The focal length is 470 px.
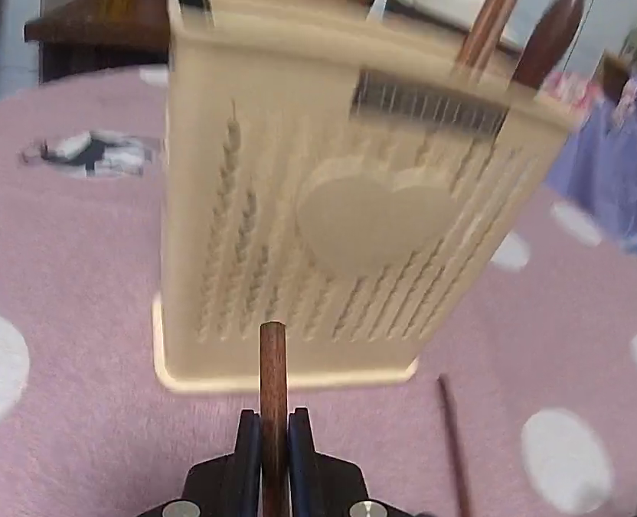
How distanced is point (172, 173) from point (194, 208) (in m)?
0.012

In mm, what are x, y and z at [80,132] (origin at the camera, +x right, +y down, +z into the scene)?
(-197, -111, 350)

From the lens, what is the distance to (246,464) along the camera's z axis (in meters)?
0.090

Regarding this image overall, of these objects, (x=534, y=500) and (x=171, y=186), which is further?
(x=534, y=500)

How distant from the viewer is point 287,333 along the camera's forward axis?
0.189 meters

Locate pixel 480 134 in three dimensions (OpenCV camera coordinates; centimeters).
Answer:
(5.2, -4.0, 14.2)

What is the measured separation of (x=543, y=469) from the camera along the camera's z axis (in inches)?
8.56

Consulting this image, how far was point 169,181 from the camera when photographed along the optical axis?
13.5cm

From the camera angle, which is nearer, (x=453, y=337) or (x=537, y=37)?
(x=537, y=37)

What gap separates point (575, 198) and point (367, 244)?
0.749 meters

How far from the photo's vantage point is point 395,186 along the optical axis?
0.486 feet

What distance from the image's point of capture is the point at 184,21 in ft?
0.328

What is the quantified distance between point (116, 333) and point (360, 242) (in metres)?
0.131

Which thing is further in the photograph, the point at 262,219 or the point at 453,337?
the point at 453,337

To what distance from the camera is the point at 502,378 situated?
0.262 m

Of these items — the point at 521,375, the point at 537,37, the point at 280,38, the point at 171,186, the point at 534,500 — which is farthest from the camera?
the point at 521,375

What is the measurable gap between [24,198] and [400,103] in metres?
0.260

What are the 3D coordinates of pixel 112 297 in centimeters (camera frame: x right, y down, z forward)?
(-10.8, 1.9, 22.9)

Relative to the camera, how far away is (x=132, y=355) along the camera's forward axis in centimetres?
20.6

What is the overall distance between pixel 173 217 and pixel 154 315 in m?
0.102

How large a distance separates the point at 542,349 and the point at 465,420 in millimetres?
102

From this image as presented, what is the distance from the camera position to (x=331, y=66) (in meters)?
0.114

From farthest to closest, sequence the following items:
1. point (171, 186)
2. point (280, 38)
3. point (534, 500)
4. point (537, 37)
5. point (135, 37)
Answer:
point (135, 37) → point (534, 500) → point (537, 37) → point (171, 186) → point (280, 38)
